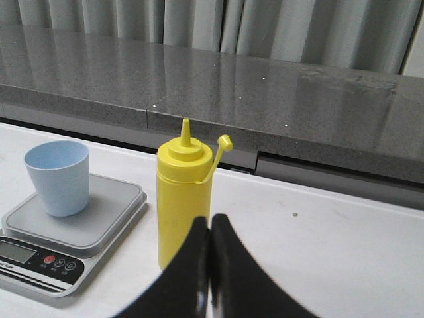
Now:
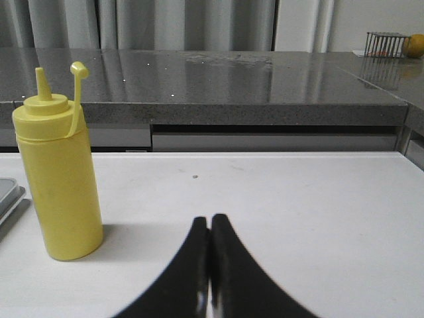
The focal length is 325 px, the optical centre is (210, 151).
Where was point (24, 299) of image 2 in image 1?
hidden
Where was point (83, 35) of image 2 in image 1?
[207, 37]
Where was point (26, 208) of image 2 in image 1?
[145, 212]
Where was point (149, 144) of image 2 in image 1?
[253, 167]
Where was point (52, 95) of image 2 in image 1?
[191, 140]
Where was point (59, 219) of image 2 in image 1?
[176, 244]
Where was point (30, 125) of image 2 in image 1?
[170, 168]
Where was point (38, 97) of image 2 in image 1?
[179, 141]
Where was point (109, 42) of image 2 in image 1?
[229, 45]
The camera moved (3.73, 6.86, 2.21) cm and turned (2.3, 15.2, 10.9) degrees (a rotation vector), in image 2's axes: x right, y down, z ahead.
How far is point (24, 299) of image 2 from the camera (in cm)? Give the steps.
Same point in image 1: hidden, so can't triangulate
Depth by eye ≈ 31.1 cm
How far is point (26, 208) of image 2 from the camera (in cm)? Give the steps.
Same point in image 1: (145, 212)
Lens distortion: small
Corrected for the turn = (145, 212) rotated by (-2.3, -15.2, -10.9) degrees = (63, 253)
Shift in y = 253 - 208 = 45 px
Pixels from centre = 253 - 151 = 102 px
Depth = (focal length · move down - pixels from centre · move ahead) / shift = (325 · 6.86 - 102 · 2.21) / 45 = (2229.5 - 225.42) / 45 = 2004.08 / 45 = 44.5 cm
